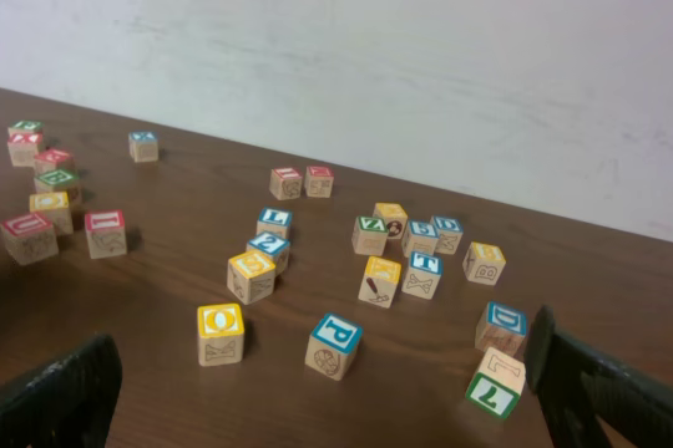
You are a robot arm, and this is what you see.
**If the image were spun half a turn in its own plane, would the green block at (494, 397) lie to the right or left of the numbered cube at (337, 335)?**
Left.

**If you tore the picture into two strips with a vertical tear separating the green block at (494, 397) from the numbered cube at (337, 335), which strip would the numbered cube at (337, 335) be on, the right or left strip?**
Left.

